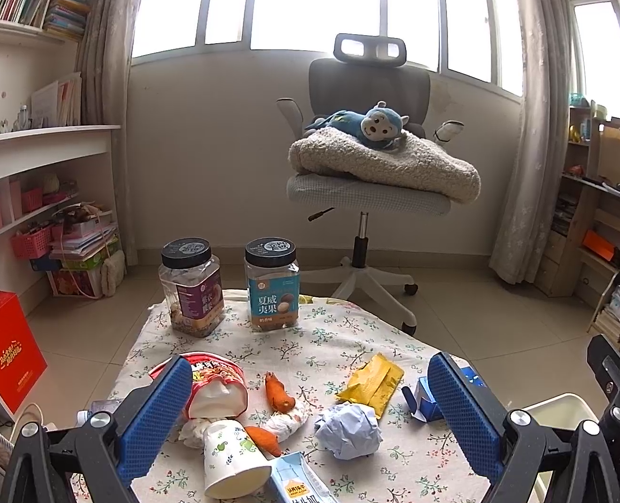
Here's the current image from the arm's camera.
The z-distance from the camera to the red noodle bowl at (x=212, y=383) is 32.0 centimetres.
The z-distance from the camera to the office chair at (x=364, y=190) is 75.8 centimetres.
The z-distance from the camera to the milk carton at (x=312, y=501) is 22.4 centimetres.
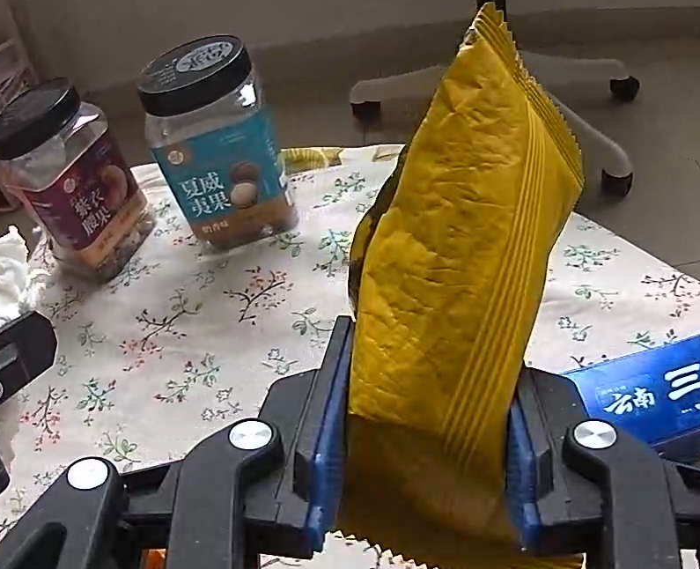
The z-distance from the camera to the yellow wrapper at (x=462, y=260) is 9.6 centimetres.
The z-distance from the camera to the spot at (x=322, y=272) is 42.4 centimetres.
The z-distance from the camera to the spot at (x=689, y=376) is 25.1 centimetres.
